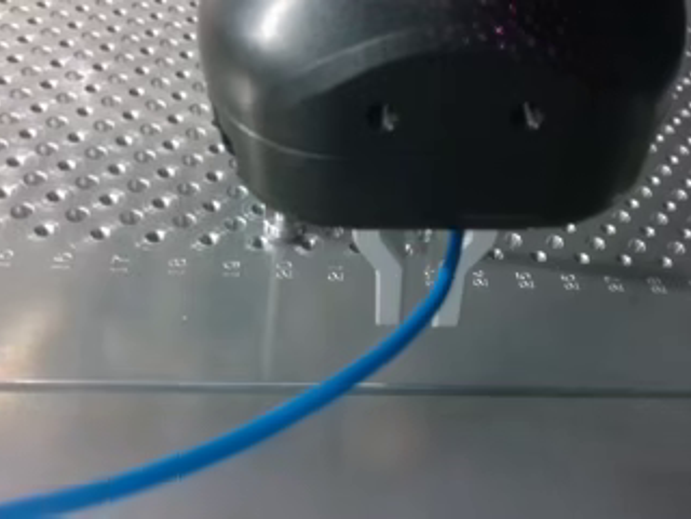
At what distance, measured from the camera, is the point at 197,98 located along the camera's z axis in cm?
32.9

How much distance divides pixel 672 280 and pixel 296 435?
0.182 m

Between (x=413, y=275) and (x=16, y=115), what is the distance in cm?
19.1

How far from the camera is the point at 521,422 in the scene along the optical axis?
0.720 ft

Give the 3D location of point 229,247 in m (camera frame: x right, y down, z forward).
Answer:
(-0.045, -0.005, 0.260)

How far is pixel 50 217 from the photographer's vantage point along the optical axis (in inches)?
10.16

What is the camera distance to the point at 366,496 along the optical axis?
194mm

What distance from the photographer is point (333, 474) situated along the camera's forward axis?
7.77 inches

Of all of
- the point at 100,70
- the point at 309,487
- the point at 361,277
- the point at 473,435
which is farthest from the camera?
the point at 100,70

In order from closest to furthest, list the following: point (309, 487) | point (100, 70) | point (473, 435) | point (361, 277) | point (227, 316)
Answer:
point (309, 487) → point (473, 435) → point (227, 316) → point (361, 277) → point (100, 70)

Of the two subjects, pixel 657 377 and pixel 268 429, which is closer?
pixel 268 429

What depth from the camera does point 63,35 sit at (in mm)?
352

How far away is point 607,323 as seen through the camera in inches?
10.18

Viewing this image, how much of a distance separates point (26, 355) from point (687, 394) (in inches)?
9.08

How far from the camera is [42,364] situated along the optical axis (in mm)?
211

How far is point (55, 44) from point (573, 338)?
0.291 m

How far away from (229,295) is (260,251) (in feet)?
0.084

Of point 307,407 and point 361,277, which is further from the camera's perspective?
point 361,277

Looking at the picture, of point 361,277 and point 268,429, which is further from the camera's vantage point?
point 361,277

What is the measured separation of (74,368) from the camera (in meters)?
0.212

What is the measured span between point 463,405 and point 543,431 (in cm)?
2.8

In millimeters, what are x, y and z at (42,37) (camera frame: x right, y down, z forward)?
(-156, -114, 348)

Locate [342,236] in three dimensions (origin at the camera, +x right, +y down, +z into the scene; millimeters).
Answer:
(-1, -9, 274)
